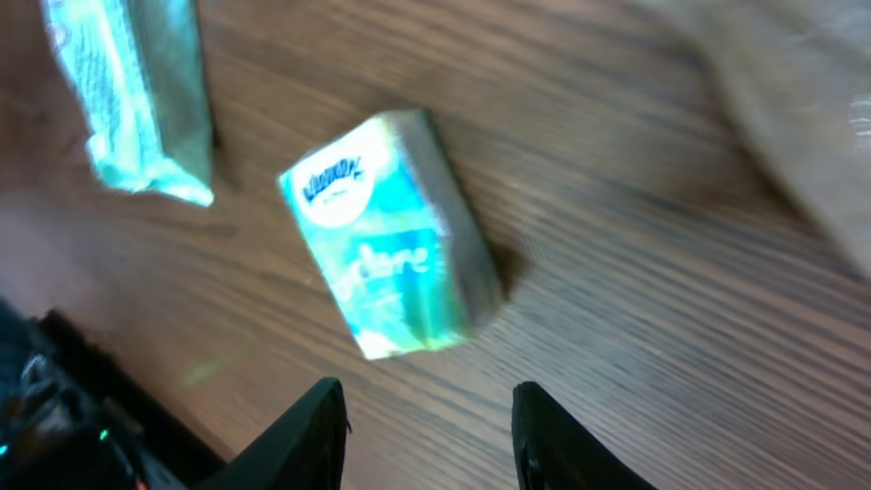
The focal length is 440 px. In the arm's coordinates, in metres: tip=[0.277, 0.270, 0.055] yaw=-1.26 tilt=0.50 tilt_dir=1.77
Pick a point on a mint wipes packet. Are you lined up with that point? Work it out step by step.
Mint wipes packet: at (391, 236)
Where the gripper would land: (525, 284)
Offset right in the image ≈ -0.033 m
Offset up in the image ≈ 0.021 m
Image right, in the arm's axes = (cos(yaw), sin(yaw)) = (cos(-1.26), sin(-1.26)) = (0.306, -0.952)
Image up, in the arm's axes = (-sin(yaw), cos(yaw)) = (0.952, 0.306)
Move = offset right × image right + offset up × image up = -0.033 × (0.306, -0.952) + 0.021 × (0.952, 0.306) = (0.010, 0.038) m
Target = tip + move = (0.277, 0.270) + (0.010, 0.038) = (0.287, 0.308) m
Length of the move = √(0.010² + 0.038²) = 0.039 m
Lined up (within 0.02 m)? 0.039 ≥ 0.02, so no
